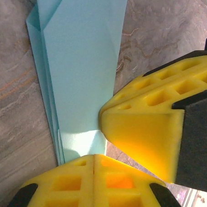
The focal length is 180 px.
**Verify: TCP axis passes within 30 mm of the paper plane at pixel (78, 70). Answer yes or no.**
no

